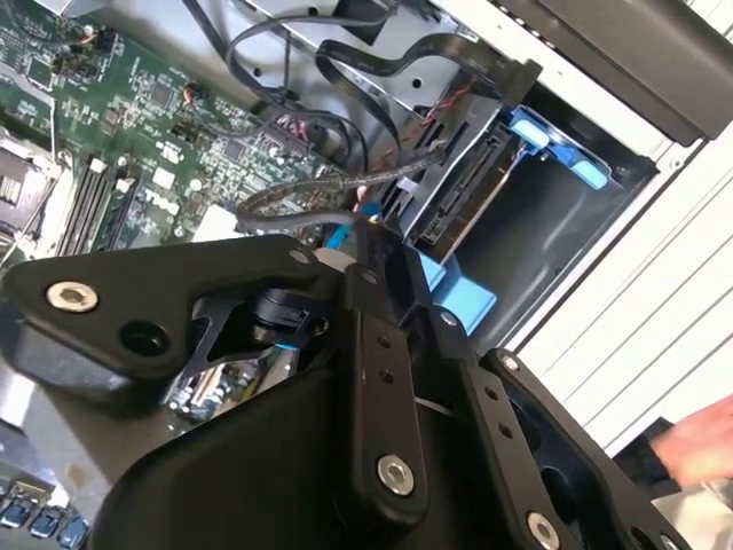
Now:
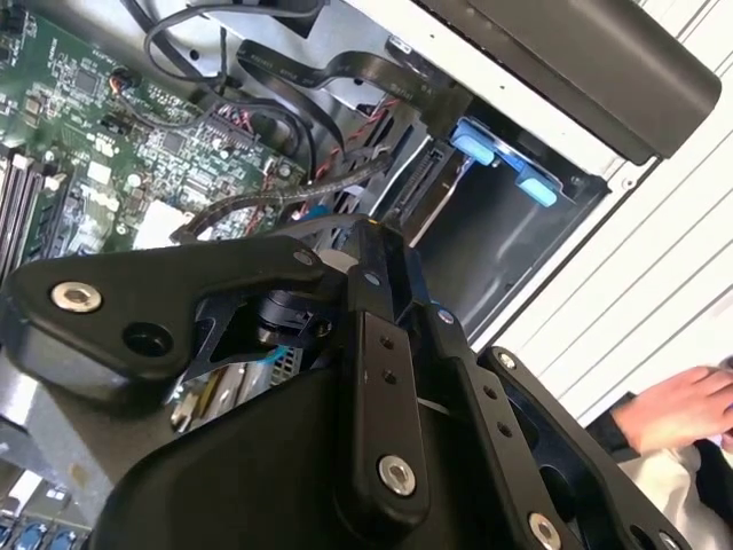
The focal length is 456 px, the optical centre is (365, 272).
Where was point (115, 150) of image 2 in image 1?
[180, 157]
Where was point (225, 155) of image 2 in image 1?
[280, 162]
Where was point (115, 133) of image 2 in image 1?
[182, 141]
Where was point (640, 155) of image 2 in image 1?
[687, 137]
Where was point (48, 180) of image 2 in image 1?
[120, 182]
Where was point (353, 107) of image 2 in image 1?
[410, 108]
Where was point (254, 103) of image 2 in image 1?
[312, 112]
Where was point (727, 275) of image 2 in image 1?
out of view
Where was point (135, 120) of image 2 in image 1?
[201, 130]
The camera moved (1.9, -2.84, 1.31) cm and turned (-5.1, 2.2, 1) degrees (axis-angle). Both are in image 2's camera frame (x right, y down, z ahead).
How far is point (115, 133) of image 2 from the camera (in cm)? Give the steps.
Same point in image 1: (182, 141)
Lens distortion: small
Corrected for the turn = (182, 141) rotated by (5.1, -2.2, -1) degrees = (153, 97)
Parallax in x = 153 - 115 = 38 px
Pixels from centre = 153 - 365 = -212 px
Depth = (focal length * move right - pixels from centre * move ahead) / parallax = (456 * 1.9 - (-212) * 1.31) / 38 = (866.4 - (-277.72)) / 38 = 1144.12 / 38 = 30.1 cm
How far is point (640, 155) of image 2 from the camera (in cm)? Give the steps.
Same point in image 1: (687, 137)
Lens distortion: small
Corrected for the turn = (687, 137) rotated by (5.1, -2.2, -1) degrees = (668, 90)
Parallax in y = 90 - 155 = -65 px
Pixels from centre = 90 - 272 = -182 px
Depth = (focal length * move down - pixels from centre * move ahead) / parallax = (456 * (-2.84) - (-182) * 1.31) / (-65) = (-1295.04 - (-238.42)) / (-65) = -1056.62 / (-65) = 16.3 cm
